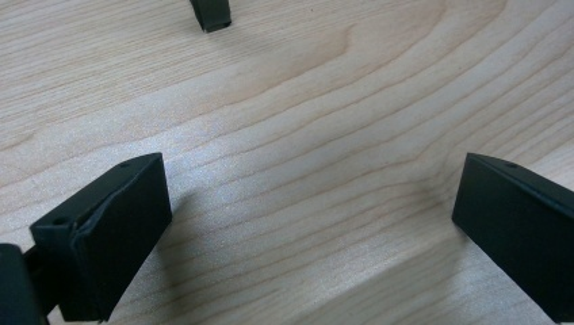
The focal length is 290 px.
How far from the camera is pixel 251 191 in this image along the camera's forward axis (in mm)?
75

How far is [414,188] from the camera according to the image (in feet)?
0.25

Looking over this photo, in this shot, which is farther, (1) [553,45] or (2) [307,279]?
(1) [553,45]

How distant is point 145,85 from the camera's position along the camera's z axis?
0.09 m

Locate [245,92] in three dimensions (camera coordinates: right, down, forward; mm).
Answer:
(-12, -21, 87)

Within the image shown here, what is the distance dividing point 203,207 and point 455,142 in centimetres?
7.0

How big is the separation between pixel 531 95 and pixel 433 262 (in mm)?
62

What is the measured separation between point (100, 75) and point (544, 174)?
0.13 metres

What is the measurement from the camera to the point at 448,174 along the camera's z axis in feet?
0.26

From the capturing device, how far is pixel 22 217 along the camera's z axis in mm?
71

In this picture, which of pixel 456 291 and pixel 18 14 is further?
pixel 18 14

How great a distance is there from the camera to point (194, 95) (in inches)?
3.39

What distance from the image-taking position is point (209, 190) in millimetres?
75

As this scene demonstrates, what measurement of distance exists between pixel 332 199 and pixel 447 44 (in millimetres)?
68

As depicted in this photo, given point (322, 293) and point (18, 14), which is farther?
point (18, 14)

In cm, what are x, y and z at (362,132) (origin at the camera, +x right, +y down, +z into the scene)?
(2.1, -0.9, 8.2)

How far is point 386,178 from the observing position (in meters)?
0.08

